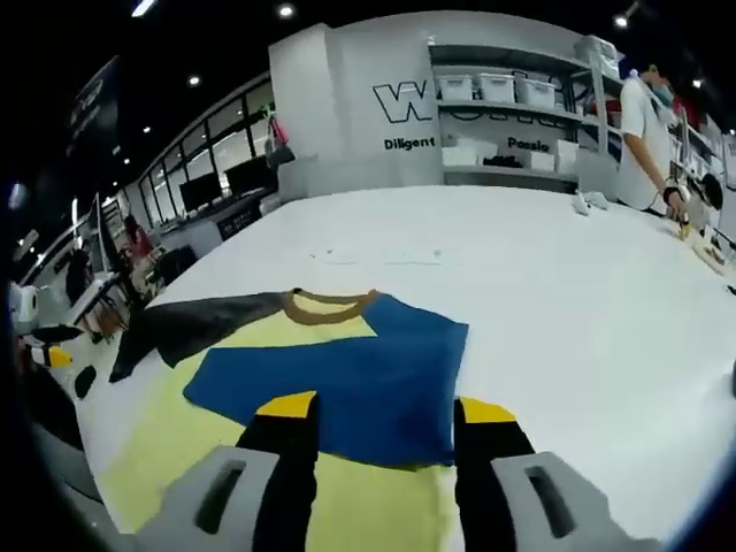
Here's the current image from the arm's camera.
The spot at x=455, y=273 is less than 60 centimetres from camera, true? yes
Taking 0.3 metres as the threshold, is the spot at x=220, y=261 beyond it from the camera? yes
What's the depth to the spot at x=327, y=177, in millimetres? about 1047 millimetres
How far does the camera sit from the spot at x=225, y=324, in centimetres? about 30.3 centimetres
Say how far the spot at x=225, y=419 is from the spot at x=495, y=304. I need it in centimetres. about 32.4 centimetres
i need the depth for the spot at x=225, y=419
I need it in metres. about 0.178 metres
